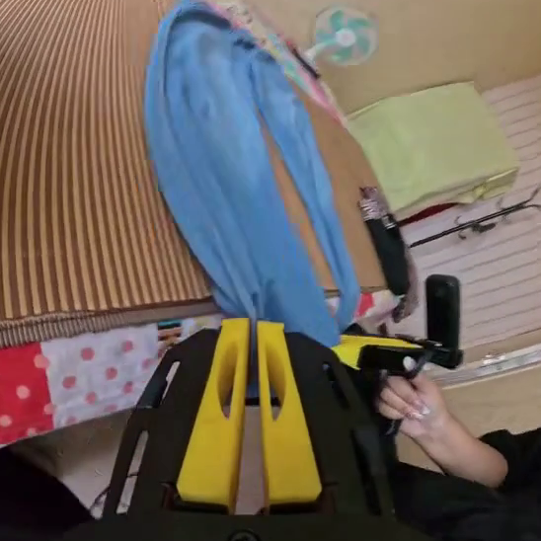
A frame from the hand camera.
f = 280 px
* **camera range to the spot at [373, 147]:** 2.00 meters
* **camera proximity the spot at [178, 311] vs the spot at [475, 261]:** the spot at [178, 311]
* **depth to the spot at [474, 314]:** 1.99 meters
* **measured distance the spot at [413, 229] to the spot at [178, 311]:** 2.43 meters
